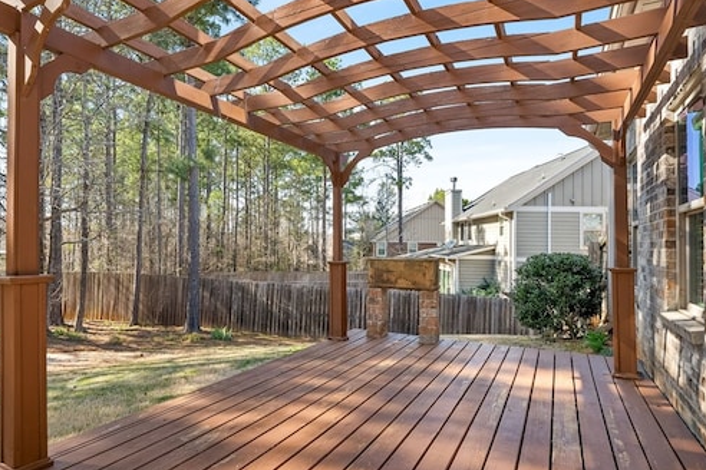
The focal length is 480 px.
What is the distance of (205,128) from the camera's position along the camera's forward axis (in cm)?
1565

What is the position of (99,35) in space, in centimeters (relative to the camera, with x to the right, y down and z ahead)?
(-165, -130, 310)

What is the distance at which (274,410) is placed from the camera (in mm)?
3514

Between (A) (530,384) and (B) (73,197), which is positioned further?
(B) (73,197)

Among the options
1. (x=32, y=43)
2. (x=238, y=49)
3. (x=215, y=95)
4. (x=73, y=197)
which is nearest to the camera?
(x=32, y=43)

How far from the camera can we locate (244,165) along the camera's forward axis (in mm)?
19527

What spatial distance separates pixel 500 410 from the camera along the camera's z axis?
142 inches

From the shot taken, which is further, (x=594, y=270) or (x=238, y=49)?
(x=594, y=270)

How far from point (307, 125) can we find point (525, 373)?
3414mm

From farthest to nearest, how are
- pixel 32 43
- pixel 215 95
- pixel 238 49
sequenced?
pixel 215 95 > pixel 238 49 > pixel 32 43

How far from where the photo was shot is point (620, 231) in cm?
470

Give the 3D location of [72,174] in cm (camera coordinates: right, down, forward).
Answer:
(-582, -126, 974)

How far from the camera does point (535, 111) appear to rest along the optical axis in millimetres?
4852

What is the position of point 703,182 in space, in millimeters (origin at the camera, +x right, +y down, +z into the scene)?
(2295, -339, 3341)

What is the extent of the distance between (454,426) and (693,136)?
2744mm

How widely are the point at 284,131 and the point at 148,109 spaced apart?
7.02m

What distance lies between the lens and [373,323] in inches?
257

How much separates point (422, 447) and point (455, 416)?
0.67 m

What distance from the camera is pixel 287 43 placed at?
3.47 metres

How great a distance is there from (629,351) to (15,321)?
490 centimetres

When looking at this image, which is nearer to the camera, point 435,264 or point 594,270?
point 435,264

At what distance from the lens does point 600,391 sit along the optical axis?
417 centimetres

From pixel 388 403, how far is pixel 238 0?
297 cm
